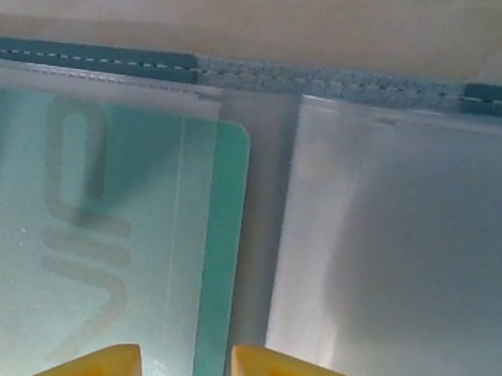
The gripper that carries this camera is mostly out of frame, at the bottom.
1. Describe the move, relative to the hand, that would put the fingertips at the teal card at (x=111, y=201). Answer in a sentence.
Getting the fingertips onto the teal card requires moving 1.4 centimeters to the left, 1.7 centimeters up and 2.7 centimeters forward.
